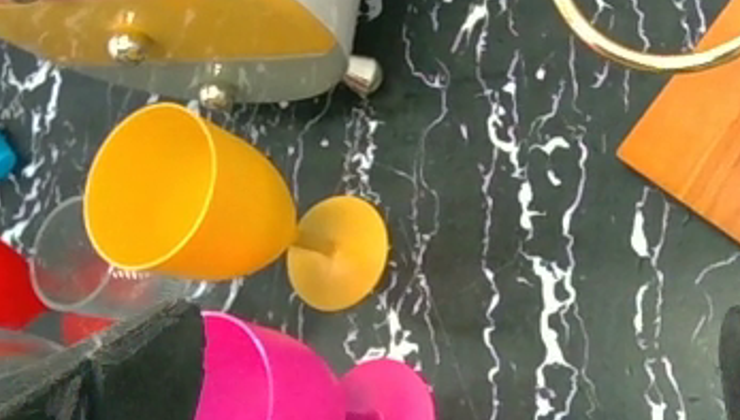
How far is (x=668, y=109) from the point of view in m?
0.491

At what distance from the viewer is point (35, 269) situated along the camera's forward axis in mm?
572

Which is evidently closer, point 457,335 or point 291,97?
point 457,335

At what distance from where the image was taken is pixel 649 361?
48.4cm

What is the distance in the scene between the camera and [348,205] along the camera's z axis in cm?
60.5

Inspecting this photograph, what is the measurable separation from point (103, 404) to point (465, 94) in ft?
1.594

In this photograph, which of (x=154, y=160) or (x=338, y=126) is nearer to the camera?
(x=154, y=160)

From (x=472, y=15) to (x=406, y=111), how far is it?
7.5cm

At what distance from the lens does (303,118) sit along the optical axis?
64.5 cm

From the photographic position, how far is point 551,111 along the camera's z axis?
0.550m

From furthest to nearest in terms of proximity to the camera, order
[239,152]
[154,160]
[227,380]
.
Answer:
[154,160] → [239,152] → [227,380]

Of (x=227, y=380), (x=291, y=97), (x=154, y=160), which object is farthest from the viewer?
(x=291, y=97)

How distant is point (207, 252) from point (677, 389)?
0.823ft

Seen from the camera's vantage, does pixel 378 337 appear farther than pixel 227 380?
Yes

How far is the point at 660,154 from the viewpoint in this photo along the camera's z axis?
19.20 inches

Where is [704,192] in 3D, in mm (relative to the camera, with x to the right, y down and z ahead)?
(177, -9, 470)

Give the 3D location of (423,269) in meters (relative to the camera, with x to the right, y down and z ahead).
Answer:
(0.034, 0.037, 0.569)

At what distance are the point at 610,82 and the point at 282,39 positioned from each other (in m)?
0.191

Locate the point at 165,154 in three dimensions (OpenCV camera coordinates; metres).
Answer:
(-0.105, -0.029, 0.507)

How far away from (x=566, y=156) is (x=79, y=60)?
310mm

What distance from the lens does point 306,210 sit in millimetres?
625

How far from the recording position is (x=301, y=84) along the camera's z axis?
58.0cm
